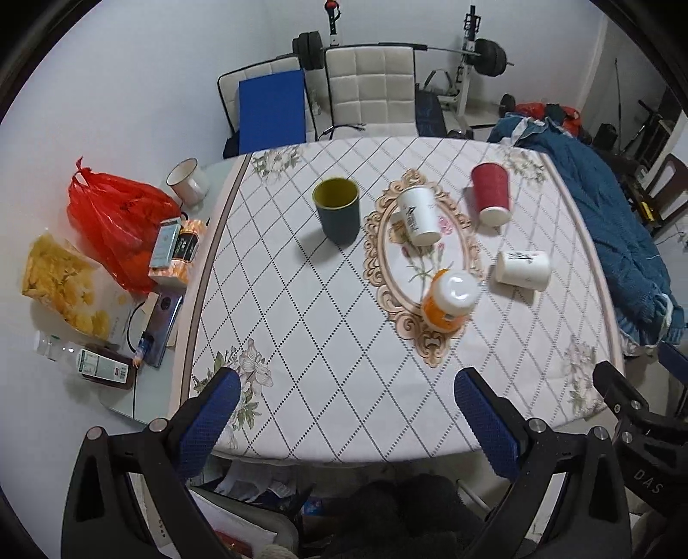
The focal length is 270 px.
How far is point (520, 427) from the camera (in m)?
0.063
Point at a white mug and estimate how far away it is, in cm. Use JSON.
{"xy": [188, 179], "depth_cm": 50.1}
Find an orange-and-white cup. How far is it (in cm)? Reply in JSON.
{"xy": [449, 301], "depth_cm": 32.0}
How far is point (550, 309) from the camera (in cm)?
38.3
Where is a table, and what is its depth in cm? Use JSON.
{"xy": [301, 344], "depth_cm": 40.9}
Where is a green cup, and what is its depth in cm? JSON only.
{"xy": [336, 210], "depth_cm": 37.8}
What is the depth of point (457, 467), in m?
0.868
